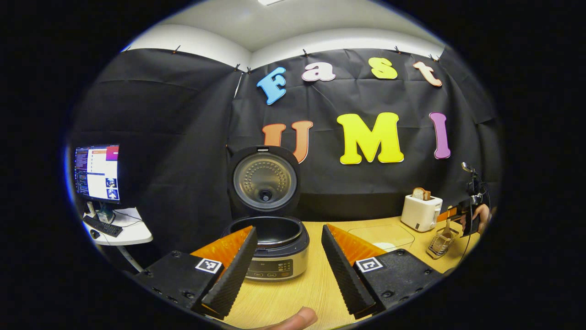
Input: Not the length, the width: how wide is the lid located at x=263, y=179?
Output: 8.3 in
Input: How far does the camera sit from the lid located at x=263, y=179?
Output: 16.6 in
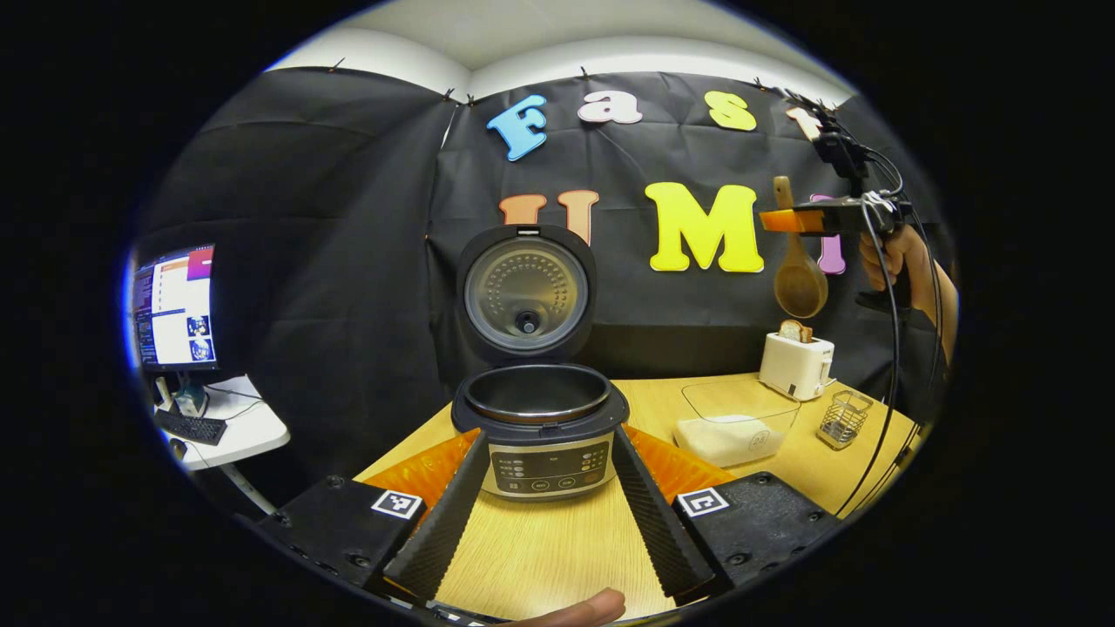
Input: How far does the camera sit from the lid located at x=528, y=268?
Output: 15.7 in
